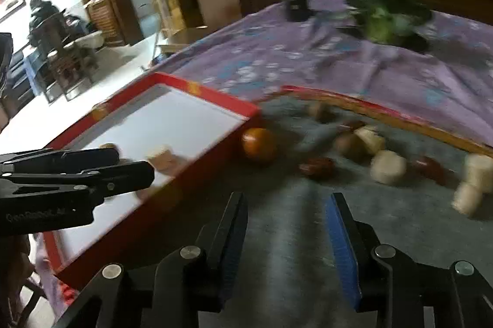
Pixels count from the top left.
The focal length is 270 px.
what is distance of the purple flowered bedspread located at (462,86) to the camera
I'd say 12.0 inches.
Does a 0.6 inches opening suffice to grasp the small brown round fruit located at (257,141) across its width? Answer yes or no.
No.
